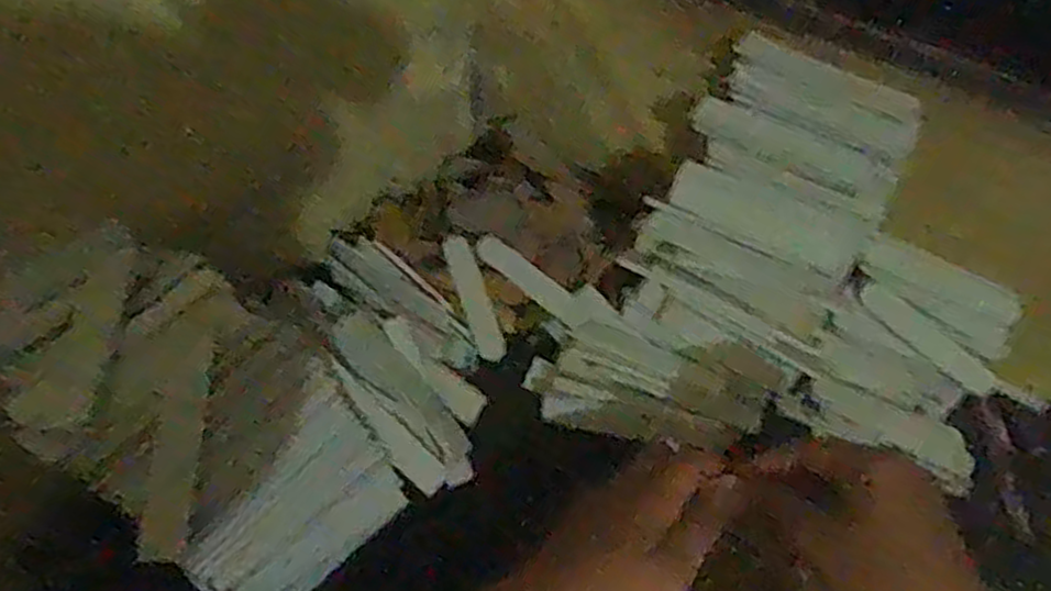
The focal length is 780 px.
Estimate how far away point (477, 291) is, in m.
0.518
